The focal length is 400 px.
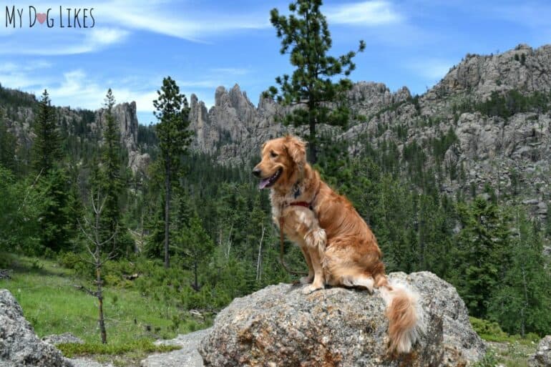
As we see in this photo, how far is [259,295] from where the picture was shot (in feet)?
19.4

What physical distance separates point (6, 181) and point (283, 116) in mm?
17950

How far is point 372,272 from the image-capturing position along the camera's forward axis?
5.14m

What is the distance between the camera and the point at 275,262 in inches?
1437

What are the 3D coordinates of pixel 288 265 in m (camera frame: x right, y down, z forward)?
(1.15, 7.06, 35.03)

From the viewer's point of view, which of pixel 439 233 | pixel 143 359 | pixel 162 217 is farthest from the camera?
pixel 439 233

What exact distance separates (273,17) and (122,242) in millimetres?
24994

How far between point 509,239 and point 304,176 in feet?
136

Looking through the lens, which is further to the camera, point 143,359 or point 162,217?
point 162,217

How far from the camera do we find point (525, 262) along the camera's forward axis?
3450 centimetres

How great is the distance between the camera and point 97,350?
940cm

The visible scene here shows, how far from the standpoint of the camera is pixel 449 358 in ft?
20.0

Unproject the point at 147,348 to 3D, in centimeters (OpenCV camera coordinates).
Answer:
(-317, 408, 1004)

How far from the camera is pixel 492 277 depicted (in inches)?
1377

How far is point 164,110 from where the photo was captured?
1288 inches

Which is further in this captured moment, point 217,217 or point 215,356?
point 217,217

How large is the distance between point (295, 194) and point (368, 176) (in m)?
76.3

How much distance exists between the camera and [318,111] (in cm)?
1775

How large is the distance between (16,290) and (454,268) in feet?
144

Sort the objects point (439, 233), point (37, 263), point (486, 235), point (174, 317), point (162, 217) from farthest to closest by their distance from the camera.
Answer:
point (439, 233) > point (162, 217) > point (486, 235) > point (37, 263) > point (174, 317)

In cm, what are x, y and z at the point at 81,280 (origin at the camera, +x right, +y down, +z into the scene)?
(-1195, 597, 2498)

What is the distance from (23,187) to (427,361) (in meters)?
28.5
